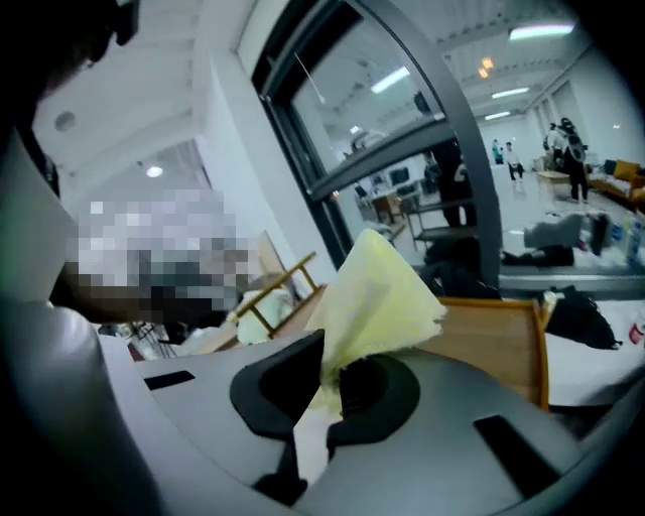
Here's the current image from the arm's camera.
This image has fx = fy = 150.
Operator: Check whether the distance from the camera to the cloth located at (377, 296) exceeds 41 mm. (Y/N)
Robot: Y
Operator: Check whether the distance from the camera to the spot at pixel (254, 143) exceeds 610 mm. (Y/N)
Robot: Y
Operator: Check whether the distance from the camera to the spot at pixel (381, 260) exceeds 300 mm. (Y/N)
Robot: N
Operator: Check whether the distance from the camera to the spot at pixel (290, 196) exceeds 2000 mm. (Y/N)
Robot: N
